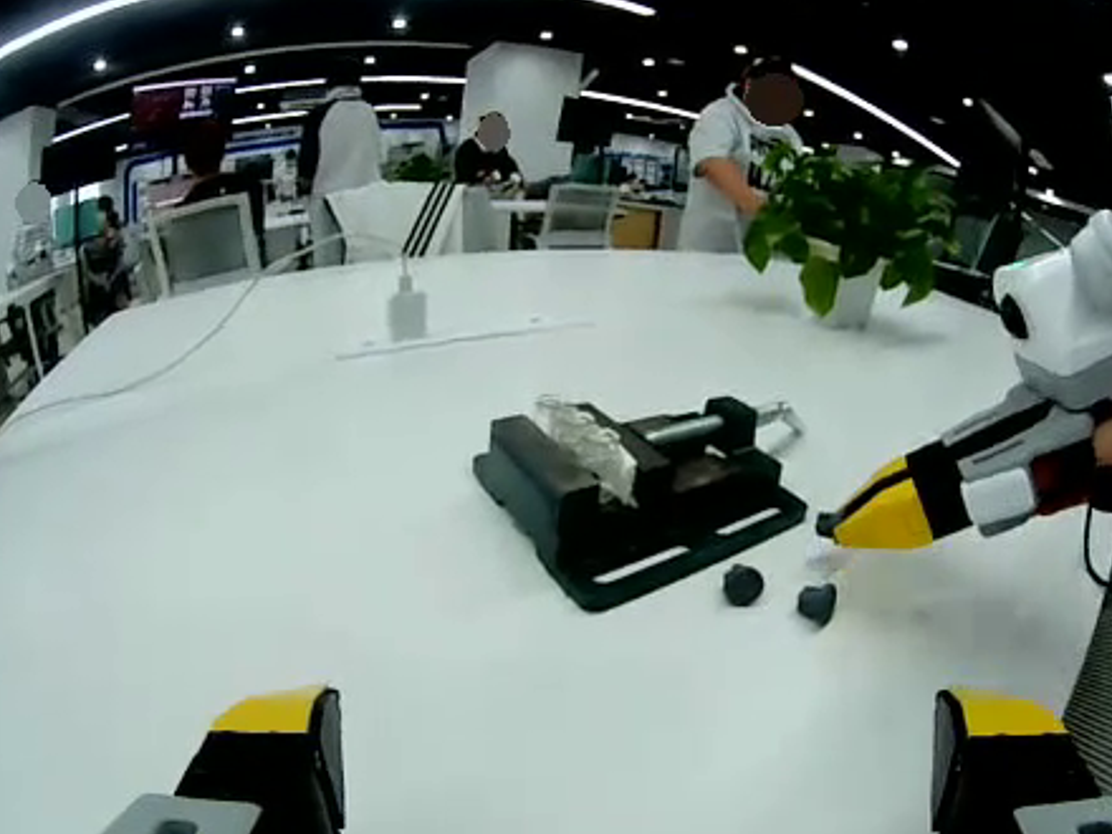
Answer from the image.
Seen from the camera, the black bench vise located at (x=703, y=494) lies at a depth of 27.3 centimetres.
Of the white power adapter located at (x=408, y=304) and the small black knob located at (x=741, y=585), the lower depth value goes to the small black knob.
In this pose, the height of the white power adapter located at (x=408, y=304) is 5.4 centimetres.
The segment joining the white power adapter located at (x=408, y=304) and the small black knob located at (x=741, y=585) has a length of 42.4 centimetres.
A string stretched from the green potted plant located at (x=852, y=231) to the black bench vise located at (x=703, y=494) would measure 62.1 centimetres.
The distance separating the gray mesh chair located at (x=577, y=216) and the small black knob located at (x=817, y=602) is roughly 339.0 centimetres.
